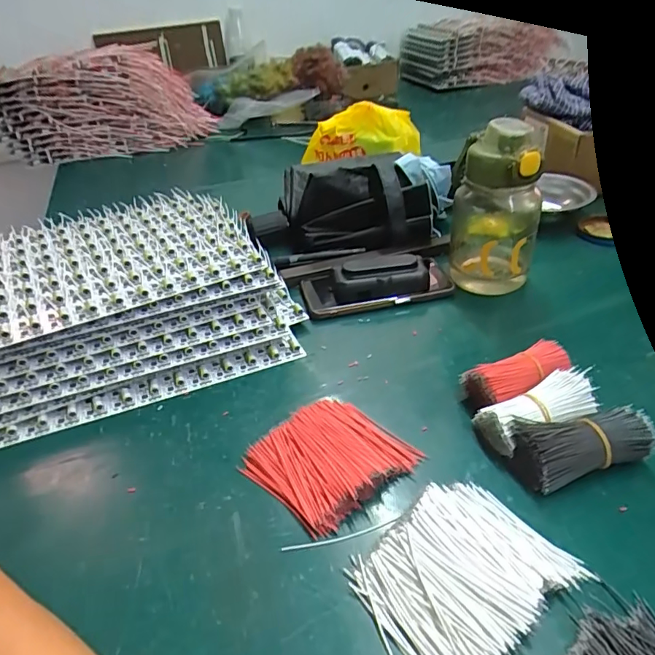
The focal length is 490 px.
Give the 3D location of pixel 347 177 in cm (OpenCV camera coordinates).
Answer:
(2.4, -18.1, 59.7)

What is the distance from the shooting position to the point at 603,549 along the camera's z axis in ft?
1.00

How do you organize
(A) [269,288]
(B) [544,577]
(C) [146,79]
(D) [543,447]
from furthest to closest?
(C) [146,79] → (A) [269,288] → (D) [543,447] → (B) [544,577]

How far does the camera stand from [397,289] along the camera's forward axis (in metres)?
0.53

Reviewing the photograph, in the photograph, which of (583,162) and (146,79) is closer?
(583,162)

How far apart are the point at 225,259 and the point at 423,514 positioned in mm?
317

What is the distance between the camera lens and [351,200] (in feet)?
1.99

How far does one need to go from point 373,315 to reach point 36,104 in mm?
874

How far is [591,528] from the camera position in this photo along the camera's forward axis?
0.32 meters

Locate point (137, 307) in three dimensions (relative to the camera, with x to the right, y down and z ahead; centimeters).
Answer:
(-17.2, -1.8, 44.6)

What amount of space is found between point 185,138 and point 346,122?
18.47 inches

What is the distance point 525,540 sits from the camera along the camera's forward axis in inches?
11.99

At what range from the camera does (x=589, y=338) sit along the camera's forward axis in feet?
1.55

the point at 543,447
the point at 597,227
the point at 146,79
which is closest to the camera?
the point at 543,447

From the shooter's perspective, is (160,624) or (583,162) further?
(583,162)

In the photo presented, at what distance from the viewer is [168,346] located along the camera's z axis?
45.3 cm

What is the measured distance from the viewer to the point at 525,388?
1.286ft

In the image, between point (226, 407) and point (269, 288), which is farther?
point (269, 288)

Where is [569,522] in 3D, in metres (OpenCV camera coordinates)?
(0.158, 0.128, 0.323)

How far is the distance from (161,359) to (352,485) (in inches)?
8.57

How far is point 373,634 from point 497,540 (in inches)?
3.58

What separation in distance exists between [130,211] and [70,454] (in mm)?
344

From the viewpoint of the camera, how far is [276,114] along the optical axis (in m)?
1.07
